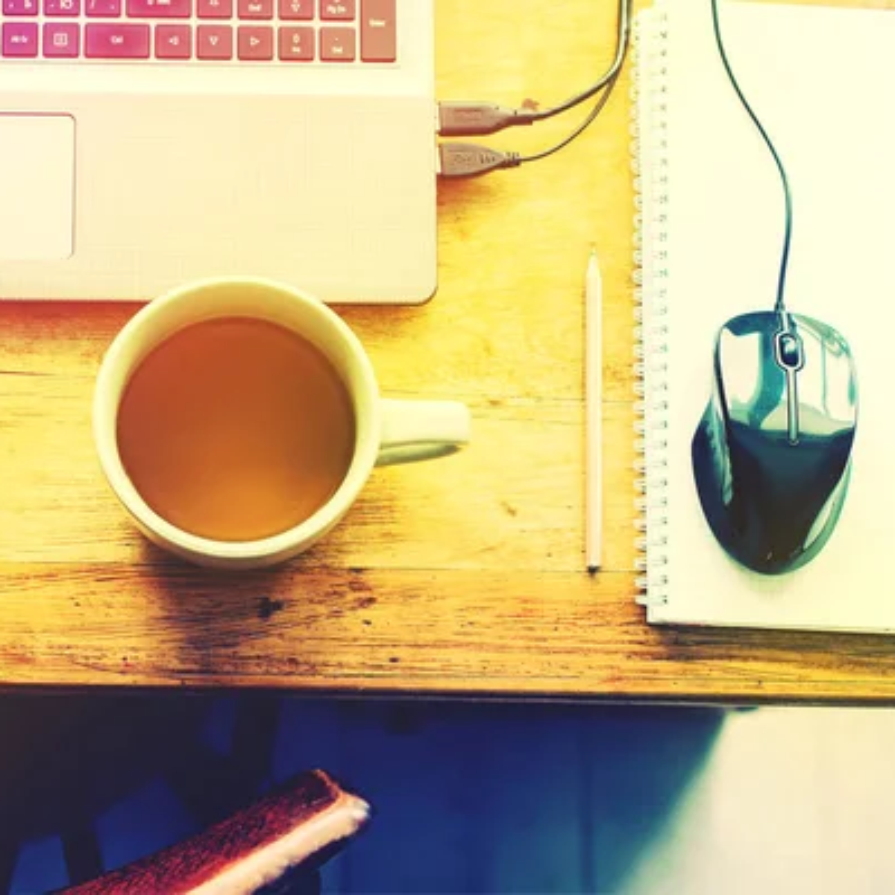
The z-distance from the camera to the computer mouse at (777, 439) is 65.1 cm.
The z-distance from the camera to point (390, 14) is 69.0 cm.
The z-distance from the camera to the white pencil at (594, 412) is 69.5 cm.
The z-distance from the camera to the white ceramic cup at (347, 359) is 61.6 cm.
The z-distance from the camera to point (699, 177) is 70.6 cm.
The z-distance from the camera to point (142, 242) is 68.7 cm.
